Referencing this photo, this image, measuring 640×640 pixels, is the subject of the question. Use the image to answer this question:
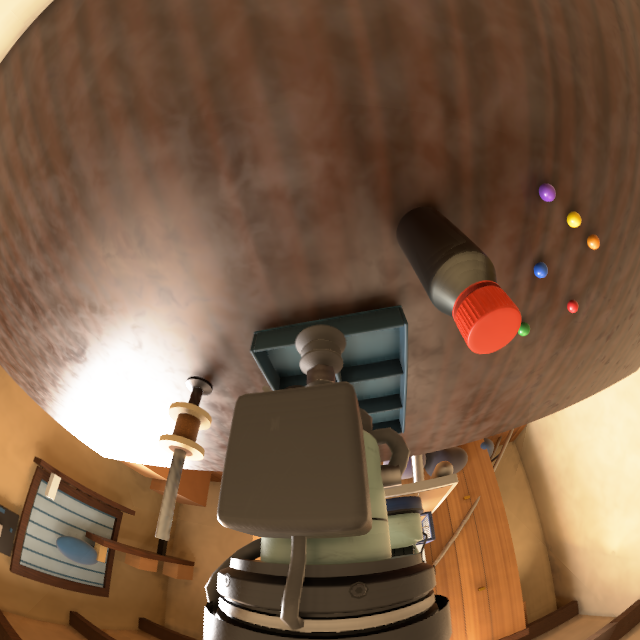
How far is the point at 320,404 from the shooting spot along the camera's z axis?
0.202 feet

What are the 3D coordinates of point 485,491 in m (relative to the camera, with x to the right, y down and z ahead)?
(1.673, 1.733, 2.051)

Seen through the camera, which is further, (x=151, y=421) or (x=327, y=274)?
(x=151, y=421)

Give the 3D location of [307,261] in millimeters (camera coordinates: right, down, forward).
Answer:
(-11, -52, 243)

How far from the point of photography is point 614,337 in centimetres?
32.9

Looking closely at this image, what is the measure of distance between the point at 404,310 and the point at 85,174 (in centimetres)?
35.4

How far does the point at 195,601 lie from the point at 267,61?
15.402 ft

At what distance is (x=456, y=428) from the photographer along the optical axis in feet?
1.56

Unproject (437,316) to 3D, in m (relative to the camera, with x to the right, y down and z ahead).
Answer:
(0.130, -0.004, 0.286)

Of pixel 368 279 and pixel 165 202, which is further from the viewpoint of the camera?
pixel 368 279

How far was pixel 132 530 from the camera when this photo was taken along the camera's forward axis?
2184 mm

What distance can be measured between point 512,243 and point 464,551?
2896mm

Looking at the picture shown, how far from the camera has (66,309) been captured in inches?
10.53

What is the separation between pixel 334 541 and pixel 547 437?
11.630 feet

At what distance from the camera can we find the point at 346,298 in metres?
0.27

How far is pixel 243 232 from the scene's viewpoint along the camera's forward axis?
0.729 ft

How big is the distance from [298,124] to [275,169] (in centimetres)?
4.0

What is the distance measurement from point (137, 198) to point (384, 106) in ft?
0.72

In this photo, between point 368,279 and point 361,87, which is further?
point 368,279

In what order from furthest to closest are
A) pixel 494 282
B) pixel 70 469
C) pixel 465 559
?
pixel 70 469 > pixel 465 559 > pixel 494 282

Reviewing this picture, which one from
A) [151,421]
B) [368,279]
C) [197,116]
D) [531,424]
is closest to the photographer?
[197,116]

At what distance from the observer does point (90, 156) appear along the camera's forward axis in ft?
0.52

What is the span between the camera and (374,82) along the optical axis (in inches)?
5.66
